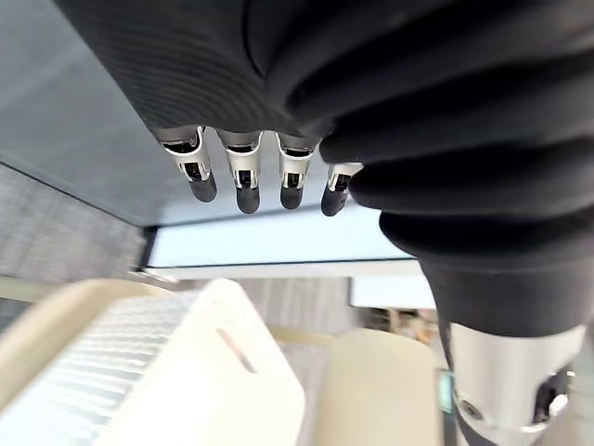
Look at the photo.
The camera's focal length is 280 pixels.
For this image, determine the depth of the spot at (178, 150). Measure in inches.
5.1 inches.
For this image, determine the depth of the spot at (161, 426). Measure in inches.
12.6 inches.
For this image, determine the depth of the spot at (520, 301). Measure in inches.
3.8 inches.
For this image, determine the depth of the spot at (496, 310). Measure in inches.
4.1 inches.
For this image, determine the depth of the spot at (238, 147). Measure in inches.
5.5 inches.
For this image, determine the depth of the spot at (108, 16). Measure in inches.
2.4 inches.
